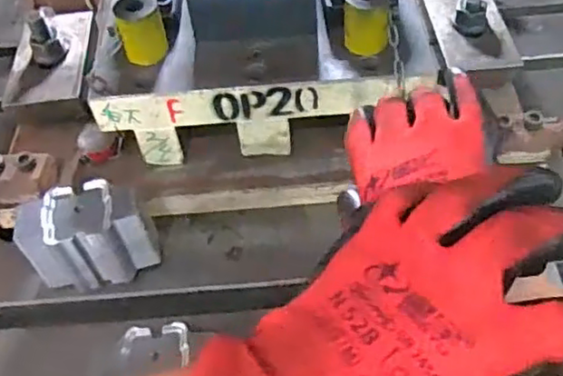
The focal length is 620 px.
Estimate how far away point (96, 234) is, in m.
0.523
